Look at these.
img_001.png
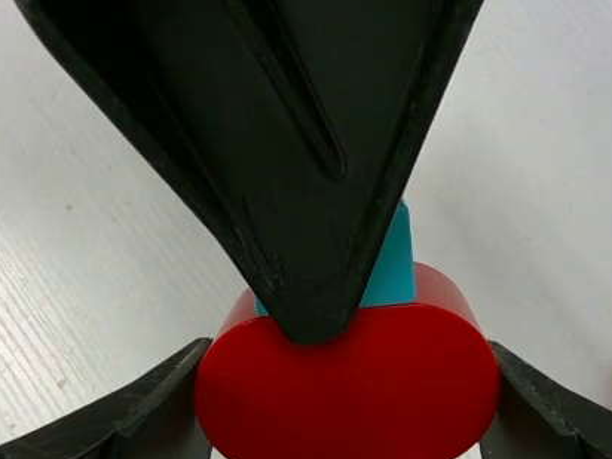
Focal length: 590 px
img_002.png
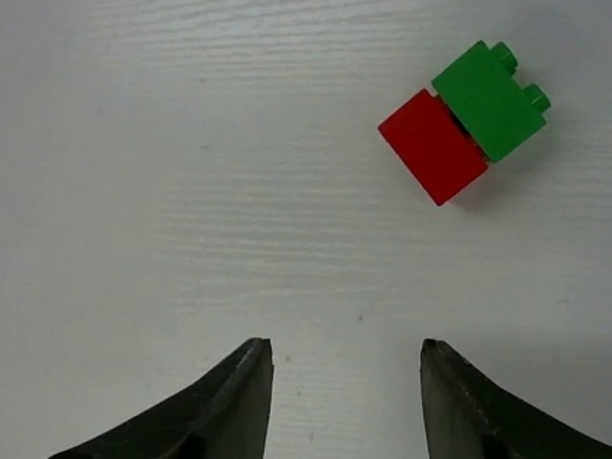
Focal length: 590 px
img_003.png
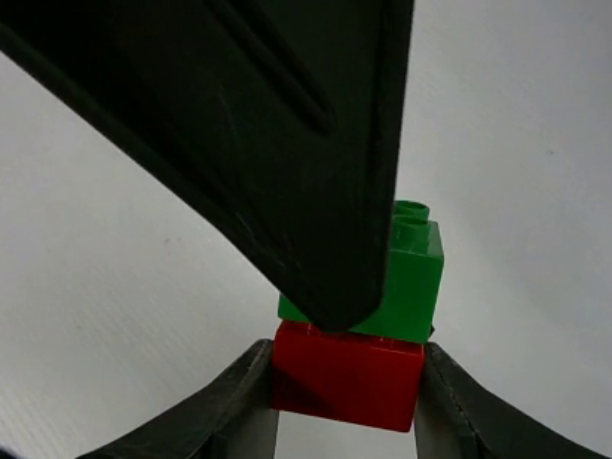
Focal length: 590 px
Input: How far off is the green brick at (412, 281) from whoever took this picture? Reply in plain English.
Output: The green brick at (412, 281) lies at roughly 11.6 cm from the camera.
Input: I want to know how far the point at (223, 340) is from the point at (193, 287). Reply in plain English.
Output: A string stretched from the point at (223, 340) to the point at (193, 287) would measure 3.6 cm.
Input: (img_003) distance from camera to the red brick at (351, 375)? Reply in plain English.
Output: Measured from the camera, the red brick at (351, 375) is 12.1 cm away.
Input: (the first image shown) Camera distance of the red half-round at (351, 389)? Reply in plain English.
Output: From where the picture was taken, the red half-round at (351, 389) is about 11.5 cm away.
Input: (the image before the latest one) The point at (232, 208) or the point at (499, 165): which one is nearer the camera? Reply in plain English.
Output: Between the point at (232, 208) and the point at (499, 165), the one closer to the camera is the point at (499, 165).
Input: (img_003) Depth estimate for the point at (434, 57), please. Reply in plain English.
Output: Along the camera's viewing axis, the point at (434, 57) is 39.6 cm out.
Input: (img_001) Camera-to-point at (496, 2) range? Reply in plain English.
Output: In camera coordinates, the point at (496, 2) has a depth of 28.1 cm.
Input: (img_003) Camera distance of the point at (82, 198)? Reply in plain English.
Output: The camera's distance to the point at (82, 198) comes out to 36.2 cm.
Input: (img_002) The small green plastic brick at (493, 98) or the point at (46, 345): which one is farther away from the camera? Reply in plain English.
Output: Comparing how far the small green plastic brick at (493, 98) and the point at (46, 345) are from the camera, the farther is the point at (46, 345).
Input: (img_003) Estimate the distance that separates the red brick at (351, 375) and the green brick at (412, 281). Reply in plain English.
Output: The segment joining the red brick at (351, 375) and the green brick at (412, 281) has a length of 2.4 cm.
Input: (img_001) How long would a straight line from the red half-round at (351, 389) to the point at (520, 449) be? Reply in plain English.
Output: The real-world distance between the red half-round at (351, 389) and the point at (520, 449) is approximately 3.4 cm.
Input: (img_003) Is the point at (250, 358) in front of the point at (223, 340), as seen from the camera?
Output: yes
